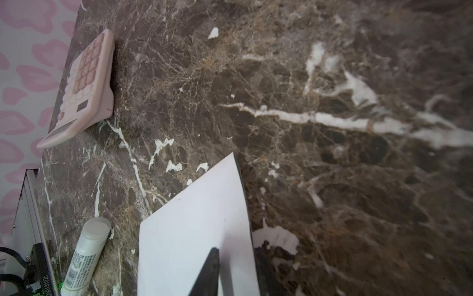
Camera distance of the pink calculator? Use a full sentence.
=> The distance between the camera and the pink calculator comes out to 0.195 m.
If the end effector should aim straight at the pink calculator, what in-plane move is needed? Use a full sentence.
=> In the wrist camera view, aligning the jaws with the pink calculator takes a move of 0.172 m to the left and 0.049 m up.
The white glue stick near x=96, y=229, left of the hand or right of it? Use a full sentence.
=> In the photo, the white glue stick is found to the left of the gripper.
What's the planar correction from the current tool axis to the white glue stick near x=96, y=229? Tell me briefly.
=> Move 0.151 m to the left and 0.068 m down.
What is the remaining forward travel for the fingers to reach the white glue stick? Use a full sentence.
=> Measured along the approach axis, the fingertips are short of the white glue stick by 0.064 m.
